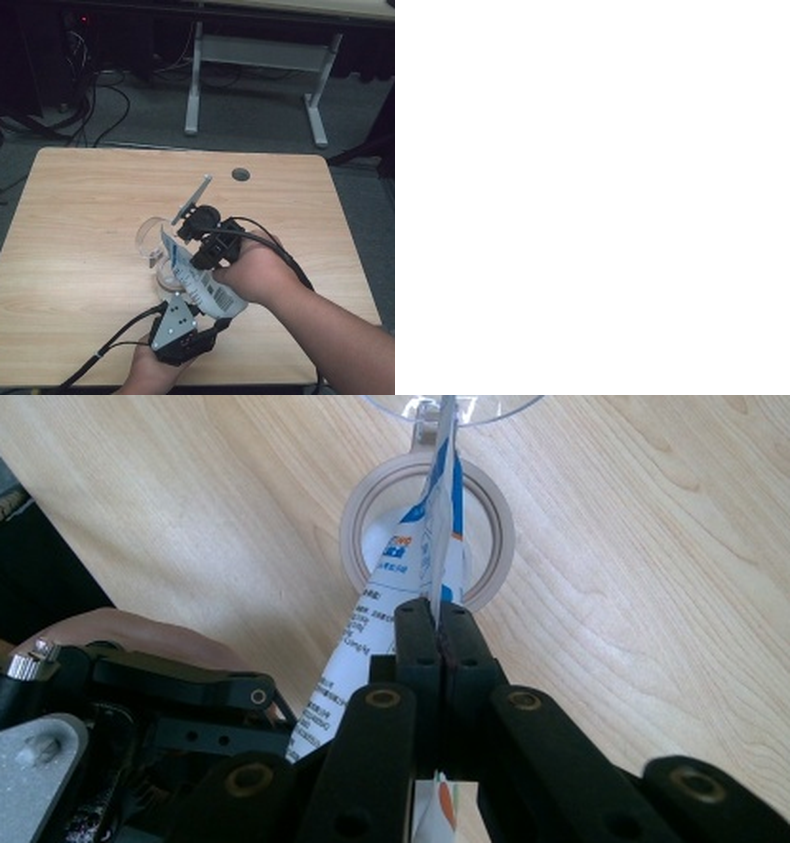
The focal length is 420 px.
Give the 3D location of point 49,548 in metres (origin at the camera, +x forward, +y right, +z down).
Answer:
(0.335, -0.281, -0.058)

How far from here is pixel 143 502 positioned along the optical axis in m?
0.276

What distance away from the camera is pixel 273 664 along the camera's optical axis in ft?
0.912

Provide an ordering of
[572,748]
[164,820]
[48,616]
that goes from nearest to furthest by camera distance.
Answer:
[572,748] → [164,820] → [48,616]

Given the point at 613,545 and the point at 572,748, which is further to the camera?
the point at 613,545

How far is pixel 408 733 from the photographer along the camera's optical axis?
0.064m

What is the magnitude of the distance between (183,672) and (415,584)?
0.083m

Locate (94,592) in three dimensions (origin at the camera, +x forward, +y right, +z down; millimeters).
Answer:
(327, -239, -21)

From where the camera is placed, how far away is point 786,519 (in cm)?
27.9

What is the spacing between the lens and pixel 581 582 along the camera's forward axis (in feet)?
0.914

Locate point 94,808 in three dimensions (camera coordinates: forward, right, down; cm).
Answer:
(12.3, -9.0, 5.6)

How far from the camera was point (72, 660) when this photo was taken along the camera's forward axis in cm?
12.2

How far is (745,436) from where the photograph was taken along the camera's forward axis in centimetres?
27.8

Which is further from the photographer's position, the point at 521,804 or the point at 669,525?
the point at 669,525

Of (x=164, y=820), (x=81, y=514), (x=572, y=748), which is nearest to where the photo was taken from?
(x=572, y=748)

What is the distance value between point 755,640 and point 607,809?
31.8cm

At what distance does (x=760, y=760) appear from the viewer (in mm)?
280

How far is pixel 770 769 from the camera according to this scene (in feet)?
0.921

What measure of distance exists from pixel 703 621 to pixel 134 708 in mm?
330

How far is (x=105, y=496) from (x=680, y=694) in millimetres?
412

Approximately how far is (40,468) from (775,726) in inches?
20.74

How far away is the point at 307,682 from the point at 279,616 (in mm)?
47

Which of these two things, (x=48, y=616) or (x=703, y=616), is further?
(x=48, y=616)
